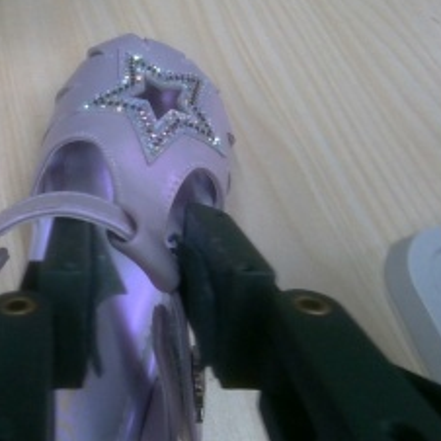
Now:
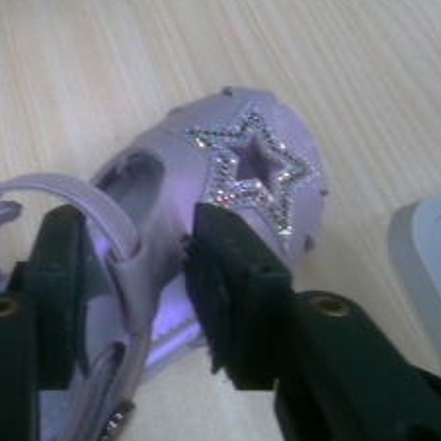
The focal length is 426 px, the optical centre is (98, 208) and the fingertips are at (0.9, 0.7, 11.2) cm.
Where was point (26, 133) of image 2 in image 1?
[12, 160]
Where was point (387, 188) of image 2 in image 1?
[384, 219]
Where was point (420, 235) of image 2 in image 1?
[416, 266]
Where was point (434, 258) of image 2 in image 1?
[431, 292]
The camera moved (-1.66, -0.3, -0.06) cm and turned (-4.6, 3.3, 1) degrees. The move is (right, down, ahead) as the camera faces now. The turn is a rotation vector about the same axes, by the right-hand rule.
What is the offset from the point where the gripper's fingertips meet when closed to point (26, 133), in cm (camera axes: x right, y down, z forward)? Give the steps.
Same point in image 1: (12, 160)
Lens distortion: small
Without the rotation = (12, 160) rotated by (4.6, -3.3, -1) degrees = (-16, 126)
Parallax in x = -16 - 26 = -42 px
Pixels from centre = -16 - 98 = -114 px
Depth = (focal length * move right - pixels from centre * move ahead) / parallax = (426 * (-1.66) - (-114) * (-0.06)) / (-42) = (-707.16 - 6.84) / (-42) = -714 / (-42) = 17.0 cm
Right of the camera = (x - centre x) * depth / focal length = (26 - 98) * 17.0 / 426 = -2.9 cm
Down from the camera = (y - centre y) * depth / focal length = (133 - 208) * 17.0 / 426 = -3.0 cm
Offset = (right, down, depth) - fingertips = (-2.9, -3.0, 17.0) - (0.9, 0.7, 11.2) = (-3.8, -3.7, 5.8) cm
Would the fingertips close on that exact spot? no
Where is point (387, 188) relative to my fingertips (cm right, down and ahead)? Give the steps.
Same point in image 1: (384, 219)
Lens distortion: small
Without the rotation = (384, 219) rotated by (4.6, -3.3, -1) degrees = (350, 180)
Parallax in x = 350 - 387 = -37 px
Pixels from centre = 350 - 98 = 252 px
Depth = (focal length * move right - pixels from centre * move ahead) / parallax = (426 * (-1.66) - 252 * (-0.06)) / (-37) = (-707.16 - (-15.12)) / (-37) = -692.04 / (-37) = 18.7 cm
Right of the camera = (x - centre x) * depth / focal length = (387 - 98) * 18.7 / 426 = 12.7 cm
Down from the camera = (y - centre y) * depth / focal length = (188 - 208) * 18.7 / 426 = -0.9 cm
Offset = (right, down, depth) - fingertips = (12.7, -0.9, 18.7) - (0.9, 0.7, 11.2) = (11.8, -1.6, 7.5) cm
Would the fingertips close on that exact spot? no
